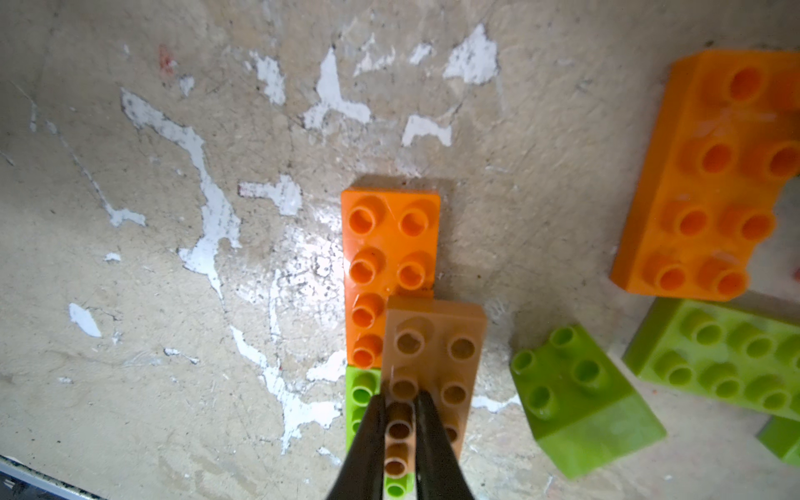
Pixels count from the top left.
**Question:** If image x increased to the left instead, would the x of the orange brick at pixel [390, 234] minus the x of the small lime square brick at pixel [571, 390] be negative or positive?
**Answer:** positive

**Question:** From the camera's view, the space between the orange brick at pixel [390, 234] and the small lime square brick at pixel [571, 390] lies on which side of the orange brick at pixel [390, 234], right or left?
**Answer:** right

